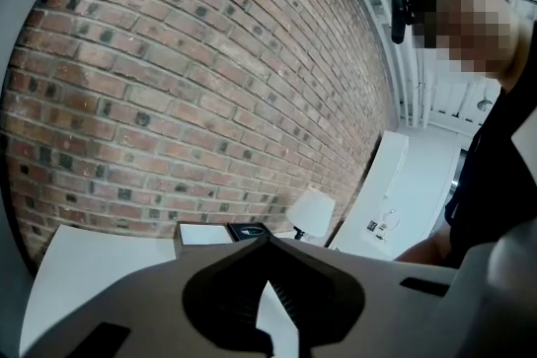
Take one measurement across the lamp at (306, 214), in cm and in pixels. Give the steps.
True span ≈ 20.7 cm
Edges: (287, 209), (329, 221)
Span in pixels = √((329 − 287)² + (221 − 209)²) = 44 px
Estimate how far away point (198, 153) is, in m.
0.460
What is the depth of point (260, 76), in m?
0.487
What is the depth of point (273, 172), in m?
0.685
